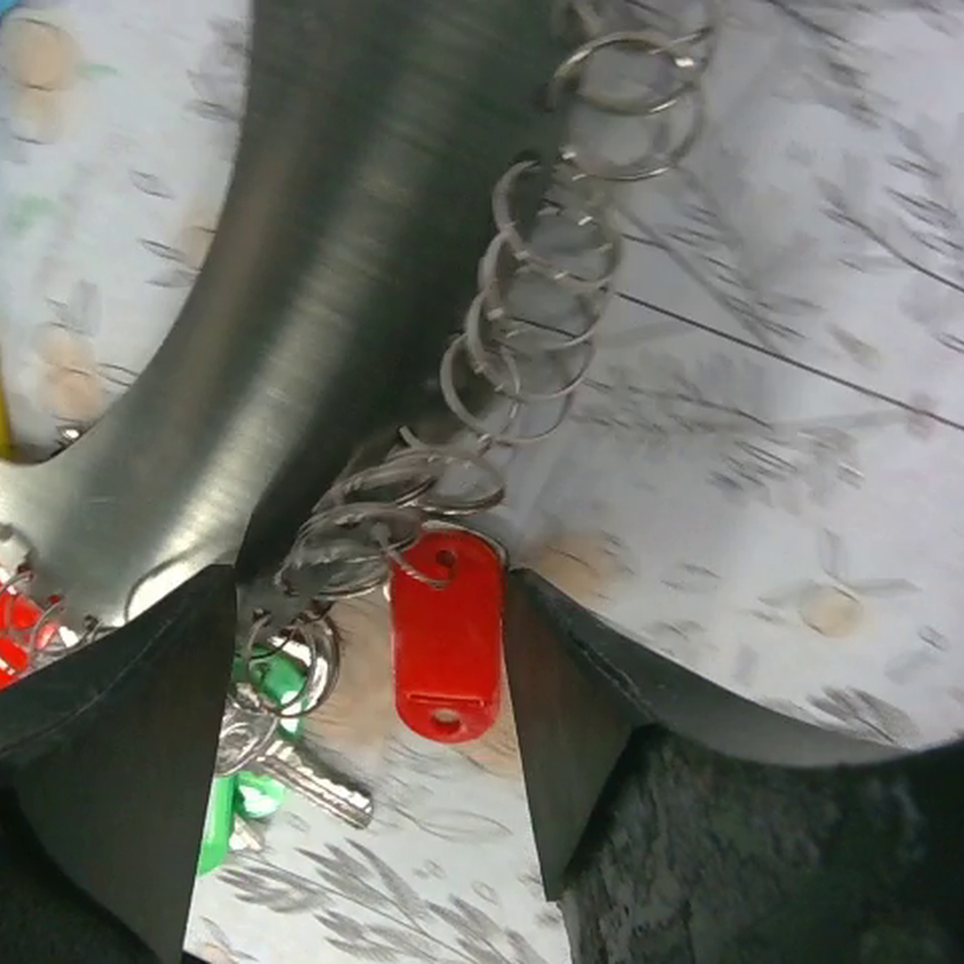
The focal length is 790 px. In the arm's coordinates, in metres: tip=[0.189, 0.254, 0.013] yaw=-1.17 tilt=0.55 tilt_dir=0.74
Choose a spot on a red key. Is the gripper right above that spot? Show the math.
Red key: at (446, 623)
Where the gripper would land: (369, 584)
Gap right in the picture ≈ 0.015 m
Gap up in the picture ≈ -0.005 m
Picture right, in the arm's axes = (cos(yaw), sin(yaw)) = (cos(-1.17), sin(-1.17)) = (0.390, -0.921)
Picture up, in the arm's axes = (-sin(yaw), cos(yaw)) = (0.921, 0.390)
Move = gap right · picture right + gap up · picture up = 0.015 · (0.390, -0.921) + (-0.005) · (0.921, 0.390) = (0.001, -0.016) m
Target = tip + move = (0.189, 0.254) + (0.001, -0.016) = (0.190, 0.238) m
Distance to move = √(0.001² + (-0.016)²) = 0.016 m
Lined up (within 0.02 m)? 0.016 < 0.02, so yes
